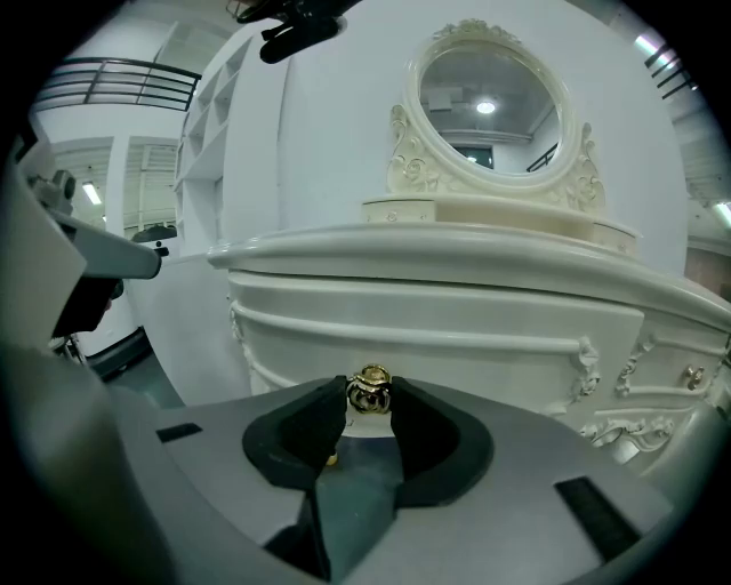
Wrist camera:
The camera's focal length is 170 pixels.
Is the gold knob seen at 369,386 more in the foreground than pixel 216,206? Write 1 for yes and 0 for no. 1
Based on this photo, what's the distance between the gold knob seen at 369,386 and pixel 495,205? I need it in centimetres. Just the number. 39.0
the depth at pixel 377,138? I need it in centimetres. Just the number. 44.3
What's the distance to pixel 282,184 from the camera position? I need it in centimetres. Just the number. 63.5
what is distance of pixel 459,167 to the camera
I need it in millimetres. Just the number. 356
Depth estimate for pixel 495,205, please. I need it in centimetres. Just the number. 27.7
